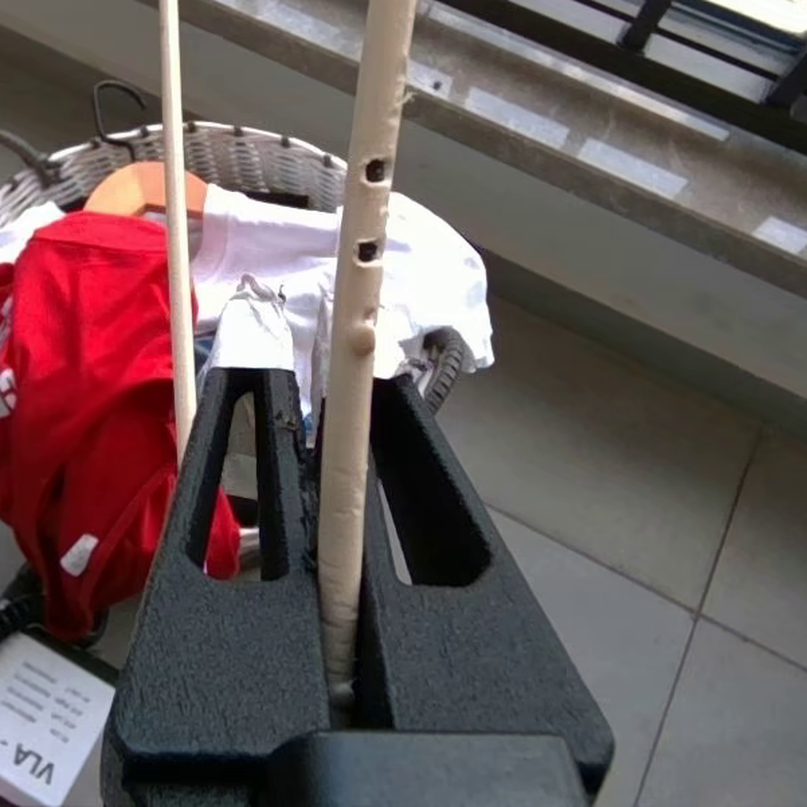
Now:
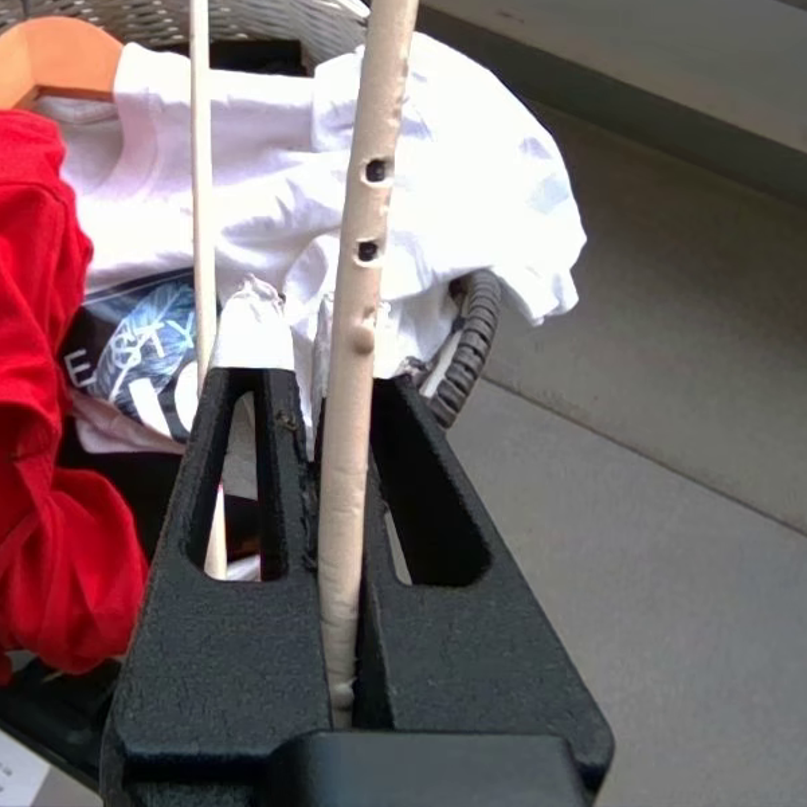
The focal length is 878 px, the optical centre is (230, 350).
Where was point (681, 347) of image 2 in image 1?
[537, 441]
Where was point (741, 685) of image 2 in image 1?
[590, 689]
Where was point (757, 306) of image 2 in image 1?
[586, 415]
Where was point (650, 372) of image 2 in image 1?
[517, 459]
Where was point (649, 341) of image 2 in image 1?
[515, 437]
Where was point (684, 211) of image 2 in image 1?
[535, 347]
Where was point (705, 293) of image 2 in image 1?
[552, 404]
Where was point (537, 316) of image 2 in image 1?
[477, 357]
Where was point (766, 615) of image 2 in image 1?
[604, 636]
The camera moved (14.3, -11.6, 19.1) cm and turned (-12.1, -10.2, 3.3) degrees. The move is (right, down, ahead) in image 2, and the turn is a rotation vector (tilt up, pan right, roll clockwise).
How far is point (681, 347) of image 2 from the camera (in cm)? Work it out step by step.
Same point in image 1: (537, 441)
Lens distortion: small
Corrected for the turn = (537, 441) rotated by (12.1, 10.2, -3.3) degrees = (727, 230)
Parallax in y = 230 − 347 = -117 px
Pixels from centre = 230 − 350 = -120 px
Depth = (focal length × move down − pixels from centre × move ahead) ÷ parallax = (878 × (-11.6) − (-120) × 19.1) ÷ (-117) = (-10184.8 − (-2292)) ÷ (-117) = -7892.8 ÷ (-117) = 67.5 cm
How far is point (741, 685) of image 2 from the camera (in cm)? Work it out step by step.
Same point in image 1: (590, 689)
Lens distortion: small
Corrected for the turn = (590, 689) rotated by (12.1, 10.2, -3.3) degrees = (777, 484)
Parallax in y = 484 − 685 = -201 px
Pixels from centre = 484 − 350 = 134 px
Depth = (focal length × move down − pixels from centre × move ahead) ÷ parallax = (878 × (-11.6) − 134 × 19.1) ÷ (-201) = (-10184.8 − 2559.4) ÷ (-201) = -12744.2 ÷ (-201) = 63.4 cm
